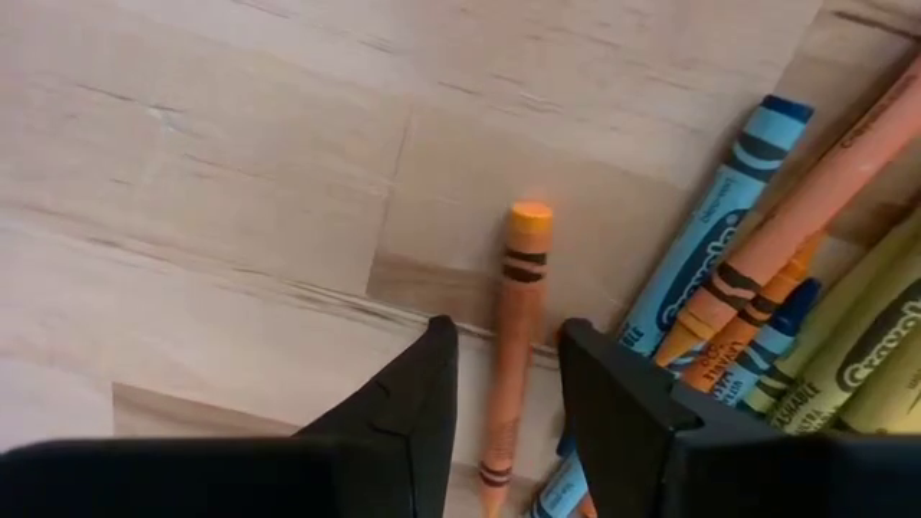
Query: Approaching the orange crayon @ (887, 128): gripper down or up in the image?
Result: Up
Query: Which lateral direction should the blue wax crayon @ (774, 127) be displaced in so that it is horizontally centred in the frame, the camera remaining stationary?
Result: Left
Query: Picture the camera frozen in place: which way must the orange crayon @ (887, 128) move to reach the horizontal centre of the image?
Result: Left
